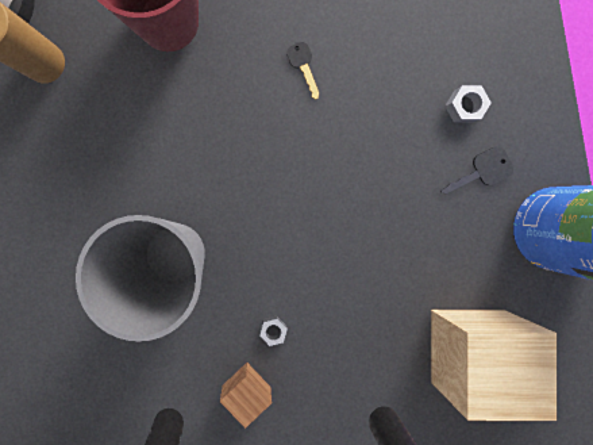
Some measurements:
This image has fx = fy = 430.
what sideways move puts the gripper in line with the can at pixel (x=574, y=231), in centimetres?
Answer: Right 20.1 cm.
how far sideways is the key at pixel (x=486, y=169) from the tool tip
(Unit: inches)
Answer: Right 7.2 in.
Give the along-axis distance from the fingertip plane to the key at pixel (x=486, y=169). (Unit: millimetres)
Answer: Roughly 197 mm.
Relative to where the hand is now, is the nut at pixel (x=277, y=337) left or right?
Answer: Right.
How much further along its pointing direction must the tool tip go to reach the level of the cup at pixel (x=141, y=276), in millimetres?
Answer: Roughly 172 mm.
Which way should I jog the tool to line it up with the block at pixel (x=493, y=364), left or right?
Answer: Right.
